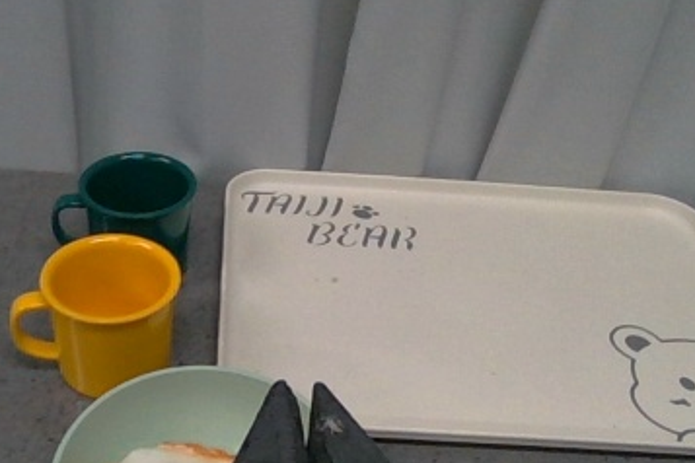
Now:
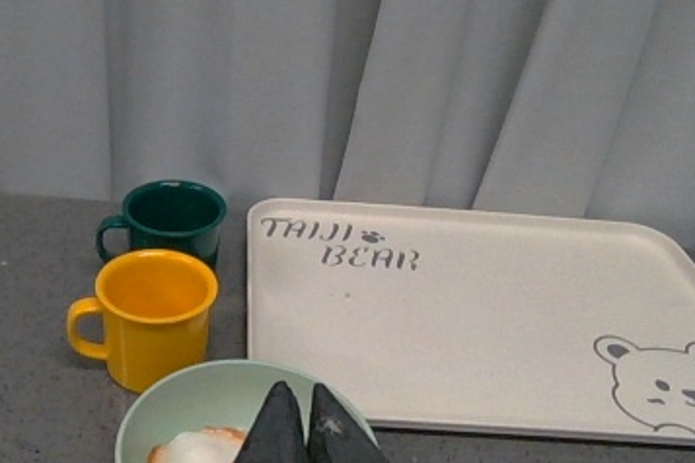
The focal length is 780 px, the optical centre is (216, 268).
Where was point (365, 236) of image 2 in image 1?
[356, 211]
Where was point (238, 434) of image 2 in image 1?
[201, 450]
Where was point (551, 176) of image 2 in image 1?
[565, 143]
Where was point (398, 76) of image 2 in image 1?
[393, 33]
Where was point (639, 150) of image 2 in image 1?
[664, 115]
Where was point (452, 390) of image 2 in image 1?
[450, 391]
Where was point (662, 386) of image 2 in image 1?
[688, 384]
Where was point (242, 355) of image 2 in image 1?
[211, 352]
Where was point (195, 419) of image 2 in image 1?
[151, 433]
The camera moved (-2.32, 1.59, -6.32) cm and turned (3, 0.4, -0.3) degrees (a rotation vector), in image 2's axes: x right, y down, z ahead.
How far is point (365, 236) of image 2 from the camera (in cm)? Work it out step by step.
In image 1: (356, 211)
Lens distortion: small
Without the rotation = (356, 211) rotated by (-3, -0.4, 0.3) degrees = (350, 253)
Shift in y = 253 - 236 = 17 px
Pixels from centre = 253 - 268 = -15 px
Depth = (focal length * move down - pixels from centre * move ahead) / shift = (780 * 1.59 - (-15) * (-6.32)) / 17 = (1240.2 - 94.8) / 17 = 1145.4 / 17 = 67.4 cm
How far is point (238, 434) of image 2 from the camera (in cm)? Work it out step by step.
In image 1: (201, 450)
Lens distortion: small
Without the rotation = (201, 450) rotated by (-3, -0.4, 0.3) degrees = (194, 494)
Shift in y = 494 - 434 = 60 px
Pixels from centre = 494 - 268 = 226 px
Depth = (focal length * move down - pixels from centre * move ahead) / shift = (780 * 1.59 - 226 * (-6.32)) / 60 = (1240.2 - (-1428.32)) / 60 = 2668.52 / 60 = 44.5 cm
